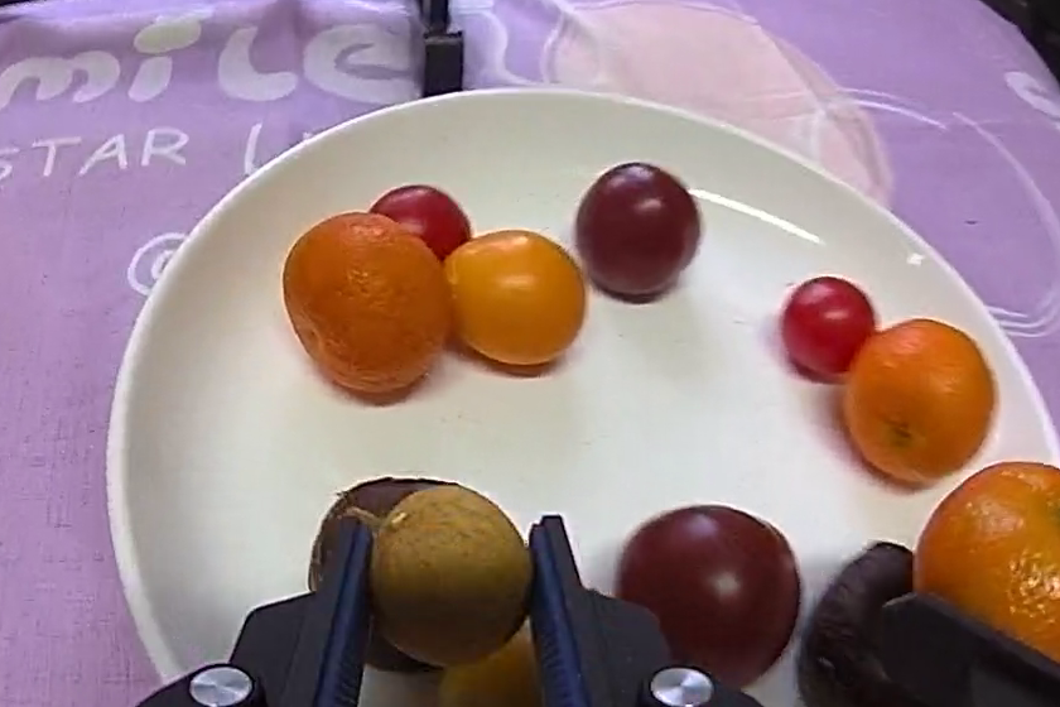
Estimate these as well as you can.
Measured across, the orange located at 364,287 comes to 1.8 inches.
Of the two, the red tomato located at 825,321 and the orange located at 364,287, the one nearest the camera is the orange.
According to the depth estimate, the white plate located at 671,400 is 8.3 inches from the camera.
